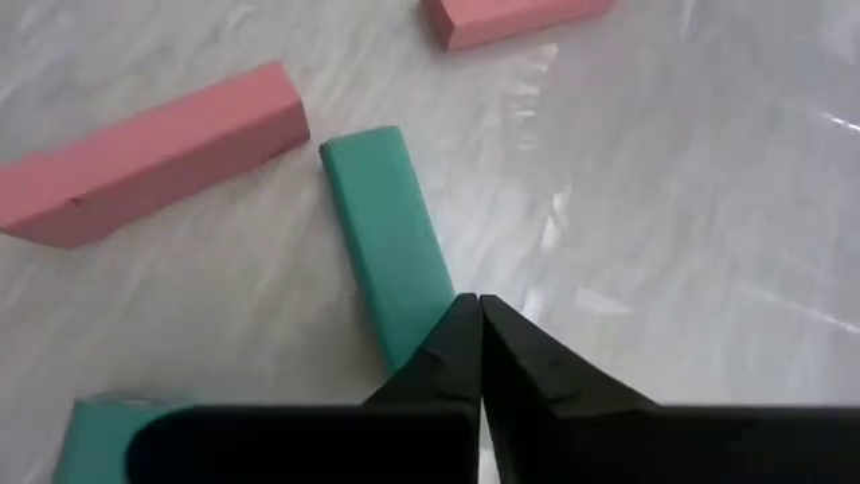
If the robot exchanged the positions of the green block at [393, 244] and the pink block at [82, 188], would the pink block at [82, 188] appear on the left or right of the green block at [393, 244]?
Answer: right
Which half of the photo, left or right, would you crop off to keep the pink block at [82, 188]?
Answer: right
